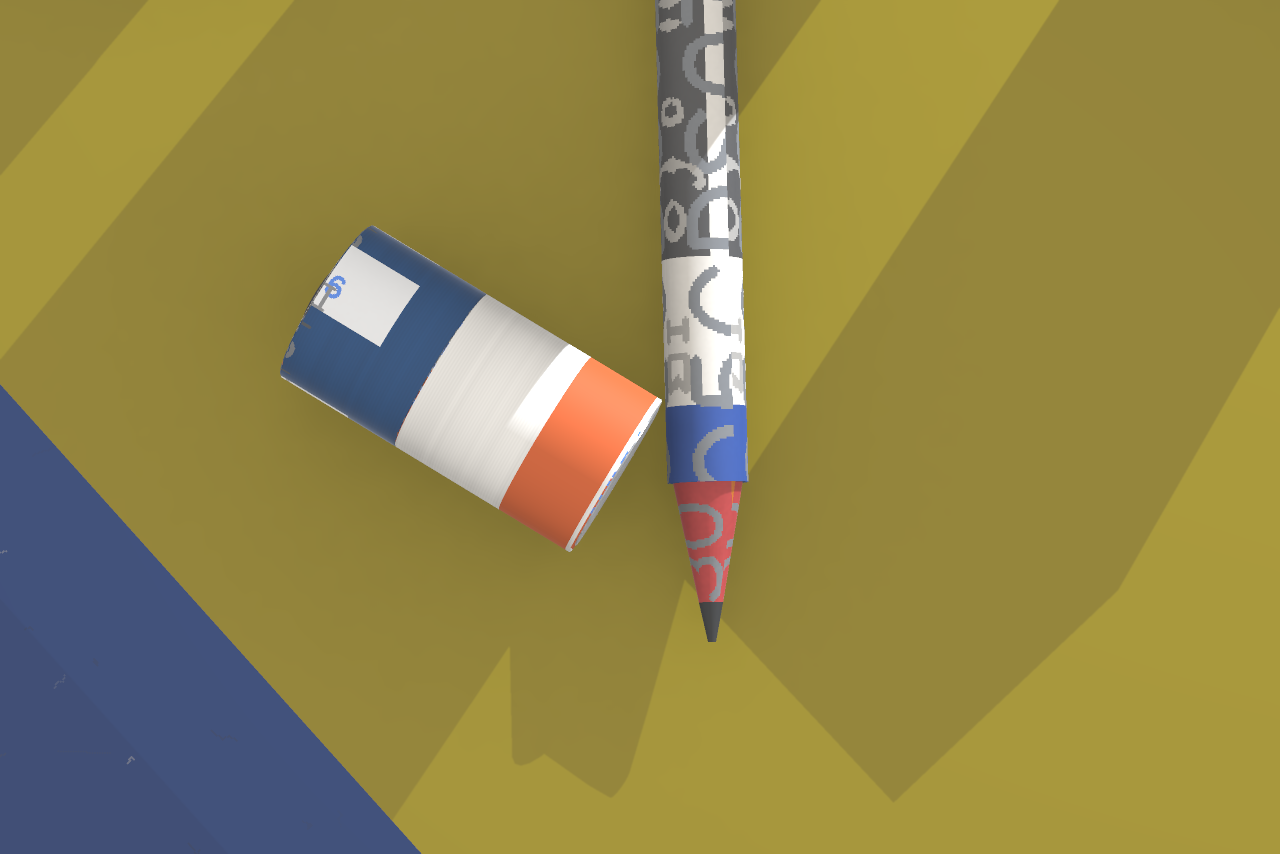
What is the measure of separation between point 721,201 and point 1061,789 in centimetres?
10.1

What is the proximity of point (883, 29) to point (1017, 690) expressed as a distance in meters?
0.102

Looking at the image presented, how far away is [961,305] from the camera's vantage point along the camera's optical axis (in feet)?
1.514

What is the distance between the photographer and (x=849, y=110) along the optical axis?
0.463 metres

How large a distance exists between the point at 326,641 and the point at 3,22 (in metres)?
0.106

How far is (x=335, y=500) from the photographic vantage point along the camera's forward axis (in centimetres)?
45.9

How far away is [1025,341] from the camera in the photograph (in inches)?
18.16

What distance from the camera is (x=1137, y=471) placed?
1.509 feet

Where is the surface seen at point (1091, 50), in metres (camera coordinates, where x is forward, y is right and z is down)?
(0.464, 0.068, -0.057)

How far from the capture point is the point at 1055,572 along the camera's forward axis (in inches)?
18.08

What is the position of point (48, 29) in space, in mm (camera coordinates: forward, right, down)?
(464, -90, -60)

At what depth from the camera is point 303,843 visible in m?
1.016

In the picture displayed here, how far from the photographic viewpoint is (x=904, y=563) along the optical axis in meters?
0.459

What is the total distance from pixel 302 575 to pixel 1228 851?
5.68 inches
